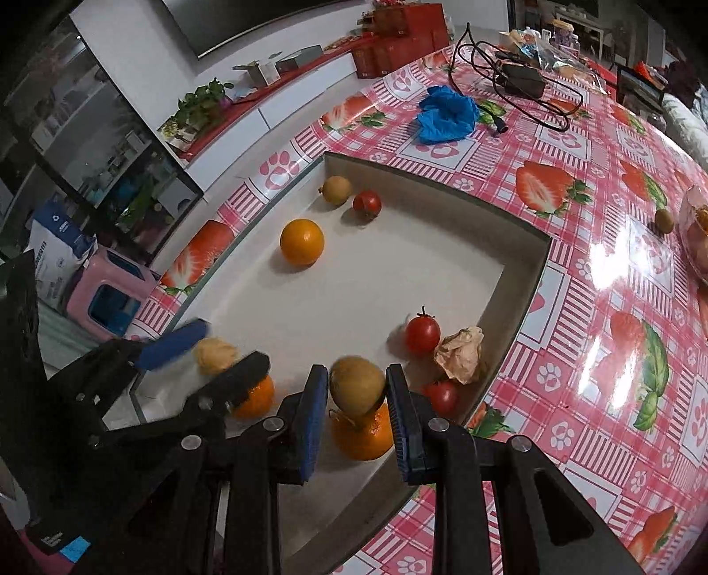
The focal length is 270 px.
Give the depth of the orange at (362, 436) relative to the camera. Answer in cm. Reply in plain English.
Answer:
From where the picture was taken, the orange at (362, 436) is about 12.4 cm away.
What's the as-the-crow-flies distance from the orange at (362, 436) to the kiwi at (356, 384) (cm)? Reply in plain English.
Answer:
As the crow flies, the orange at (362, 436) to the kiwi at (356, 384) is 3.8 cm.
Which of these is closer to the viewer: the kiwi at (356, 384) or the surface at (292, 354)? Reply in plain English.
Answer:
Looking at the kiwi at (356, 384) and the surface at (292, 354), what sits nearer the lens is the kiwi at (356, 384).
